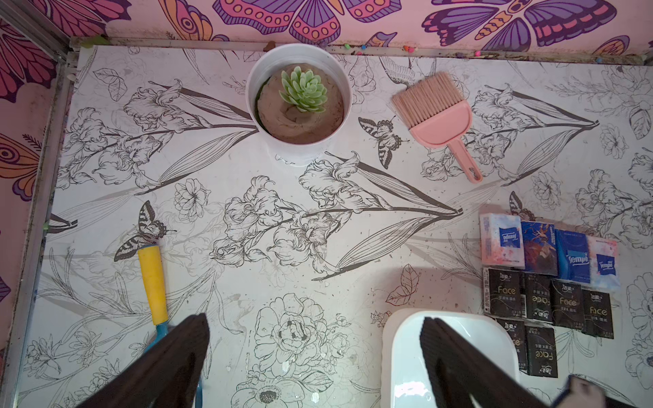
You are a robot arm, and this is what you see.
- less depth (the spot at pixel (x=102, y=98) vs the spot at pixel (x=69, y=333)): The spot at pixel (x=69, y=333).
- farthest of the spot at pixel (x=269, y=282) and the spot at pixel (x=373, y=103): The spot at pixel (x=373, y=103).
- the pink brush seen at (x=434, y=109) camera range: 40.9 cm.
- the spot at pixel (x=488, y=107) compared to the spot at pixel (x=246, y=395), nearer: The spot at pixel (x=246, y=395).
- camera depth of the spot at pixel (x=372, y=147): 39.6 cm.
